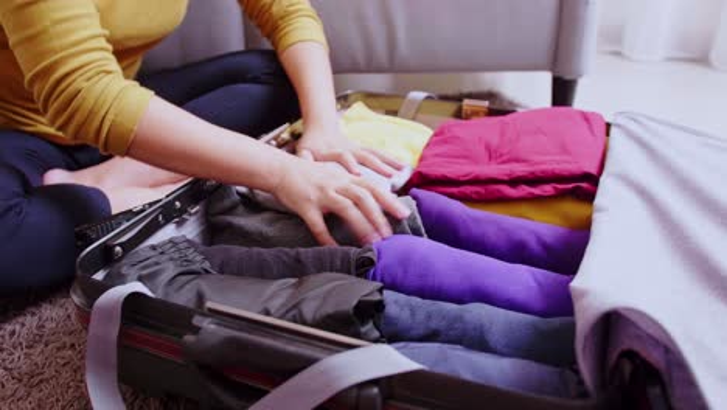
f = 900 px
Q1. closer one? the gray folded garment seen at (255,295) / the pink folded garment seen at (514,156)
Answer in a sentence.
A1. Comparing the gray folded garment seen at (255,295) and the pink folded garment seen at (514,156), the smaller distance from the camera belongs to the gray folded garment.

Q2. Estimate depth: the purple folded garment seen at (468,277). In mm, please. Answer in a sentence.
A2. From where the picture was taken, the purple folded garment seen at (468,277) is about 990 mm away.

